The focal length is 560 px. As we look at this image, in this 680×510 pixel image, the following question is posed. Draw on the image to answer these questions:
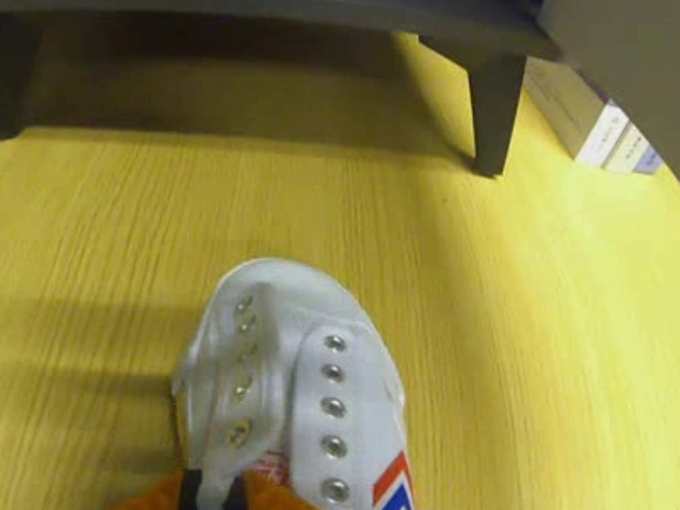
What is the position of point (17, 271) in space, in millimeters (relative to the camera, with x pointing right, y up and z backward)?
(-156, -10, -240)

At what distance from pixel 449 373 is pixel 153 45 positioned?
35.3 centimetres

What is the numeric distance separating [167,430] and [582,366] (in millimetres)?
208

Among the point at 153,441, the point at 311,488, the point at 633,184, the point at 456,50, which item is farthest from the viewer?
the point at 633,184

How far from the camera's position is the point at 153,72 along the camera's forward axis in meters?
0.37

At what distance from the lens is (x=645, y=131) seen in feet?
0.64

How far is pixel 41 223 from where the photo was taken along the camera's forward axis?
0.26 metres

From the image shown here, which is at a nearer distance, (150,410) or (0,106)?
(150,410)

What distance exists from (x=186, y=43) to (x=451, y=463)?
386mm

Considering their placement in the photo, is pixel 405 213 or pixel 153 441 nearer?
pixel 153 441

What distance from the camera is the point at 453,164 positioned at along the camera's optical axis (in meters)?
0.36

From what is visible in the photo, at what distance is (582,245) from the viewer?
335mm

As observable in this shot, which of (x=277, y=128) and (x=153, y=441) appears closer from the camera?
(x=153, y=441)

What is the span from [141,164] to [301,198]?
9.6cm

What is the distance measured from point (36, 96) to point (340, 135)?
215 mm

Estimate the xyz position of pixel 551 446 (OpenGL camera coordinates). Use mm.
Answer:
(104, -101, -237)

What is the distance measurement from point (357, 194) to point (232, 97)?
0.12 meters

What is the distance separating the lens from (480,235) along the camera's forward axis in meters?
0.32

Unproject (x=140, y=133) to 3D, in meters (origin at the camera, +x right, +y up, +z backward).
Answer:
(-0.122, 0.088, -0.323)

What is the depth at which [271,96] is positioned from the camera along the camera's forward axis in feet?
1.22

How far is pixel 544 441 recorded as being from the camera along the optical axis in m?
0.24

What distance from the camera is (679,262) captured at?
35.2cm

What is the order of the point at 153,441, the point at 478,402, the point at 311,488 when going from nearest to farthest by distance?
1. the point at 311,488
2. the point at 153,441
3. the point at 478,402
